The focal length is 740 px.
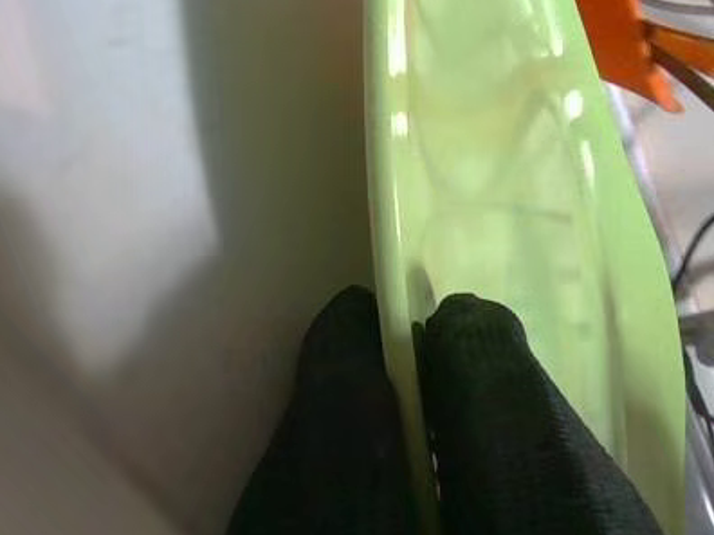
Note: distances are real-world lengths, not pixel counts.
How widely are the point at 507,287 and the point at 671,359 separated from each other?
0.397ft

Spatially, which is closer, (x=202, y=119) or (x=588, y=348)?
(x=202, y=119)

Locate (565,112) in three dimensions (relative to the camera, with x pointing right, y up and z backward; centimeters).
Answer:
(5.7, 4.2, -19.9)

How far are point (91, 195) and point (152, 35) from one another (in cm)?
2.3

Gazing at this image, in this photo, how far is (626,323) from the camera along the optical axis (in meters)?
0.231

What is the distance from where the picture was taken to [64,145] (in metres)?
0.076

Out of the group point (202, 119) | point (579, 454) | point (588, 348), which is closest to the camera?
point (579, 454)

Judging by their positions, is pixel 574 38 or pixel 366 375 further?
pixel 574 38

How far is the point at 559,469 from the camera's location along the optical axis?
2.52 inches

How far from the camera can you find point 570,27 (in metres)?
0.201

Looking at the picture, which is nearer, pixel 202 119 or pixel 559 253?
pixel 202 119

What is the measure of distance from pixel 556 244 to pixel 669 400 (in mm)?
92

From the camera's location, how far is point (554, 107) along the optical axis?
0.193 metres

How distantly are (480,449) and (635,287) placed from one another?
185 millimetres

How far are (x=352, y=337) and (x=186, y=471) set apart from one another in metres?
0.024

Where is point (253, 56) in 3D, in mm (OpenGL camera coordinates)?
(-14, 29, -99)

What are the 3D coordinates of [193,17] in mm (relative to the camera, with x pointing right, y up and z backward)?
(-21, 32, -93)

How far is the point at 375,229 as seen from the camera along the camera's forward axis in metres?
0.084

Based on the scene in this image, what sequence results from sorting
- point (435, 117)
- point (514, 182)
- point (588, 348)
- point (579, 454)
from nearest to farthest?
point (579, 454) < point (435, 117) < point (514, 182) < point (588, 348)

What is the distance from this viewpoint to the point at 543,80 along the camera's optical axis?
187 mm

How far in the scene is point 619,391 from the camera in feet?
0.724

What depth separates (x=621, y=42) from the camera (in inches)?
12.64
